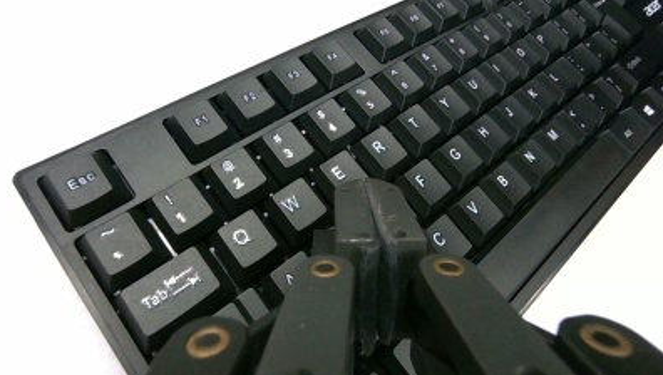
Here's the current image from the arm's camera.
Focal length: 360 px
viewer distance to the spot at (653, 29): 21 centimetres
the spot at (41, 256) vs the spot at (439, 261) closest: the spot at (439, 261)
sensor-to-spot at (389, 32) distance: 15 centimetres
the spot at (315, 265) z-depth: 7 centimetres
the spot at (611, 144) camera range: 16 centimetres
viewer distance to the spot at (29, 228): 11 centimetres
